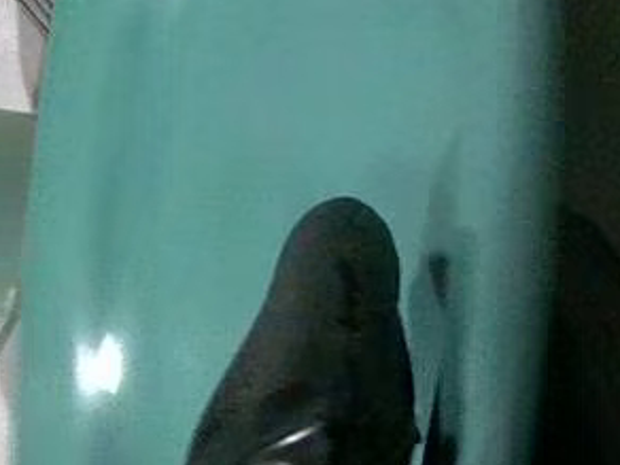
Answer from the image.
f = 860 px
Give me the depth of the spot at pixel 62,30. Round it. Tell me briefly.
About 9 in from the camera.

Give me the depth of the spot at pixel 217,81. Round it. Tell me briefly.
About 7 in from the camera.

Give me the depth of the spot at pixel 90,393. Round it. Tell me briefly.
About 8 in from the camera.

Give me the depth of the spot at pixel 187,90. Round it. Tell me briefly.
About 7 in from the camera.

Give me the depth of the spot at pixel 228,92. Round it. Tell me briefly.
About 7 in from the camera.

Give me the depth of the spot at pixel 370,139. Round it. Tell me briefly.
About 5 in from the camera.

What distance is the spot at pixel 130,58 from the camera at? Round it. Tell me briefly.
I'd estimate 8 in.

